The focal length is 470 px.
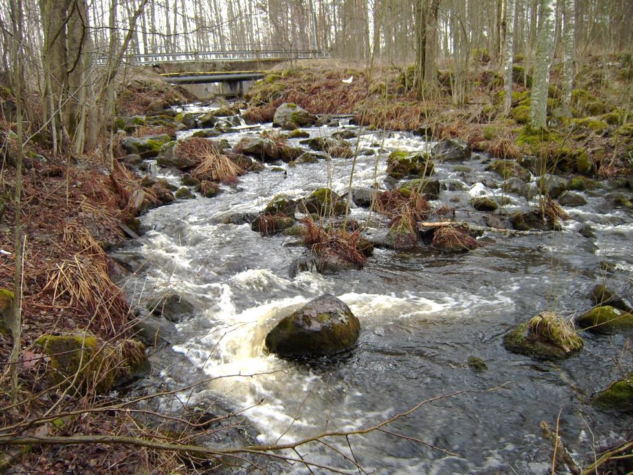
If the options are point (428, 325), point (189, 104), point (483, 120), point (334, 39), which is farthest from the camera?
point (334, 39)

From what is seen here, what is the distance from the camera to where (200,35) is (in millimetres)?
35281

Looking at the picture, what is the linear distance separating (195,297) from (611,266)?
591 cm

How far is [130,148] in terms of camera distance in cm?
1323

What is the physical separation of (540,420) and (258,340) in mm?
2844

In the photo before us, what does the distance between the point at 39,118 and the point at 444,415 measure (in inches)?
327

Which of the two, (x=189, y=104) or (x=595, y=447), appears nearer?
(x=595, y=447)

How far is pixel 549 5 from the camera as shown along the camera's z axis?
38.0ft

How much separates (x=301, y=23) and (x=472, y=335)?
81.2 feet

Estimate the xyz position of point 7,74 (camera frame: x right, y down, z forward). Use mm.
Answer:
(-4523, -2392, 6809)

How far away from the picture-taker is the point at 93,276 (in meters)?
5.19

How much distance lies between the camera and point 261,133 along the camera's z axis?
15430 mm

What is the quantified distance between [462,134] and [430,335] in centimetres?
1133

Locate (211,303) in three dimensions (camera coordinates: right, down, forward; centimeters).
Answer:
(-136, 85, 605)

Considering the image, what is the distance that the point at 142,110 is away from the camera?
69.6 ft

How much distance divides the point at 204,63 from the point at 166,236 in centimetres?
2473

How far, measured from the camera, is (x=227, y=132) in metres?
17.7

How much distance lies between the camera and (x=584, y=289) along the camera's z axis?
241 inches

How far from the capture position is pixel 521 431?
3791 millimetres

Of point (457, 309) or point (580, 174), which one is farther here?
point (580, 174)

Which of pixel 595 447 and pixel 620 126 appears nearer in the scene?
pixel 595 447

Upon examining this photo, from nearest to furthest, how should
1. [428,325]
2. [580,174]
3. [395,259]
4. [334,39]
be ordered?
[428,325] → [395,259] → [580,174] → [334,39]

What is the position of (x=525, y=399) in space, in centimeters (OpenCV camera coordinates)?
(186, 144, 414)
